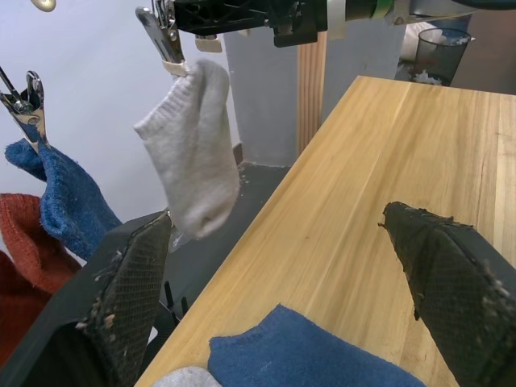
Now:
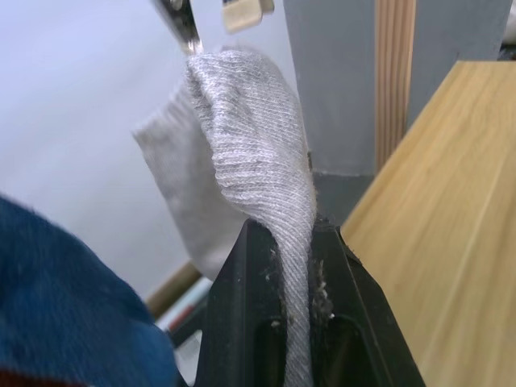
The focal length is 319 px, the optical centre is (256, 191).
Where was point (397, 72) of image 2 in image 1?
[313, 80]
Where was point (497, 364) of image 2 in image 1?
[362, 276]
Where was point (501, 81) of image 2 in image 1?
[385, 94]
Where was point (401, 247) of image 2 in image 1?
[310, 211]
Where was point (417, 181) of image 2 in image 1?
[323, 166]
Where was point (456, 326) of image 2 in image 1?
[342, 258]
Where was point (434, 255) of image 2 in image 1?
[331, 215]
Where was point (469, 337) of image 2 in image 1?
[349, 263]
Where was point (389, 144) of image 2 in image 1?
[307, 138]
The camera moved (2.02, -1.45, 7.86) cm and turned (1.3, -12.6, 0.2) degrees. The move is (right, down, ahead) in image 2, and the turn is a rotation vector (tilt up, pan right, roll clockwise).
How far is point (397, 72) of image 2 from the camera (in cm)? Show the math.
Same point in image 1: (313, 80)
Lens distortion: small
Without the rotation = (313, 80) rotated by (-1.3, 12.6, -0.2) degrees = (388, 81)
Shift in x = 388 − 397 = -9 px, too small to triangulate
Depth ≈ 40.2 cm
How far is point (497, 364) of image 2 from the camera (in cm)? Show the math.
Same point in image 1: (362, 276)
Lens distortion: too large to triangulate
Depth ≈ 17.6 cm
